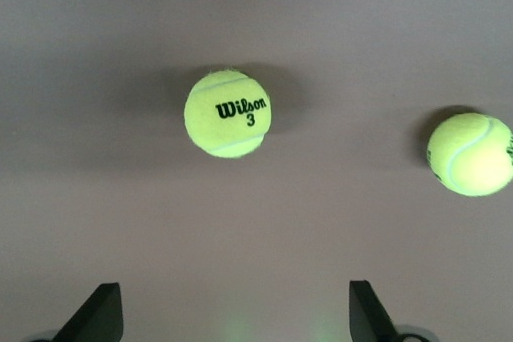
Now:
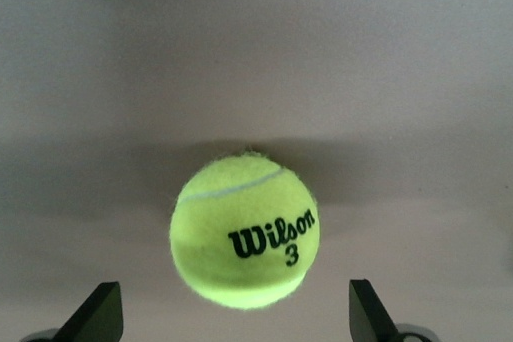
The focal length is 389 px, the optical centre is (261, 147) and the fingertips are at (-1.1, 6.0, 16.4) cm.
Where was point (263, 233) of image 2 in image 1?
[234, 105]
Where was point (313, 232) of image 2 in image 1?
[265, 111]
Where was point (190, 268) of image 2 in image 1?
[194, 127]
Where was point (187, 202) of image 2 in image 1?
[193, 93]
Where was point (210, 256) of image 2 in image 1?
[205, 118]
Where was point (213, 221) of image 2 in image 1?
[207, 100]
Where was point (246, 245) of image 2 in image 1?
[224, 111]
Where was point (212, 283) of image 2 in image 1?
[205, 135]
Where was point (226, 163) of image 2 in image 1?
[216, 73]
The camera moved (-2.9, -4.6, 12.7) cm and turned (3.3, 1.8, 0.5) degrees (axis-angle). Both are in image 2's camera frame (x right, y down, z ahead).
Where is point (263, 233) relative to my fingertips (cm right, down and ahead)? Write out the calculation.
Same point in image 1: (234, 105)
Lens distortion: small
Corrected for the turn = (234, 105) rotated by (-3.3, -1.8, -0.5) degrees = (222, 128)
Disparity in y = 128 - 233 = -105 px
Pixels from centre = 128 - 147 = -19 px
Depth = (focal length · move down - pixels from centre · move ahead) / disparity = (389 · (-4.6) - (-19) · 12.7) / (-105) = (-1789.4 - (-241.3)) / (-105) = -1548.1 / (-105) = 14.7 cm
Right of the camera = (x - centre x) · depth / focal length = (263 - 261) · 14.7 / 389 = 0.1 cm
Down from the camera = (y - centre y) · depth / focal length = (233 - 147) · 14.7 / 389 = 3.2 cm
Offset = (right, down, depth) - fingertips = (0.1, 3.2, 14.7) - (-1.1, 6.0, 16.4) = (1.2, -2.8, -1.7) cm
Would the fingertips close on that exact spot? no
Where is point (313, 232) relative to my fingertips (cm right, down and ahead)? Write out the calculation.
Same point in image 1: (265, 111)
Lens distortion: small
Corrected for the turn = (265, 111) rotated by (-3.3, -1.8, -0.5) degrees = (253, 134)
Disparity in y = 134 - 232 = -98 px
Pixels from centre = 134 - 147 = -13 px
Depth = (focal length · move down - pixels from centre · move ahead) / disparity = (389 · (-4.6) - (-13) · 12.7) / (-98) = (-1789.4 - (-165.1)) / (-98) = -1624.3 / (-98) = 16.6 cm
Right of the camera = (x - centre x) · depth / focal length = (313 - 261) · 16.6 / 389 = 2.2 cm
Down from the camera = (y - centre y) · depth / focal length = (232 - 147) · 16.6 / 389 = 3.6 cm
Offset = (right, down, depth) - fingertips = (2.2, 3.6, 16.6) - (-1.1, 6.0, 16.4) = (3.3, -2.4, 0.2) cm
Would the fingertips close on that exact spot? no
